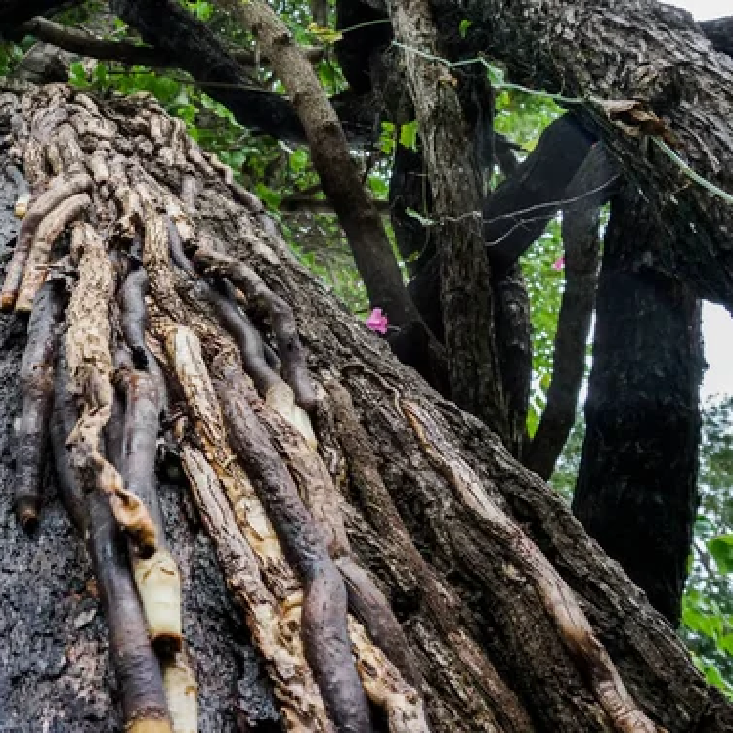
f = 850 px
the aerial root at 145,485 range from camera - 83 cm
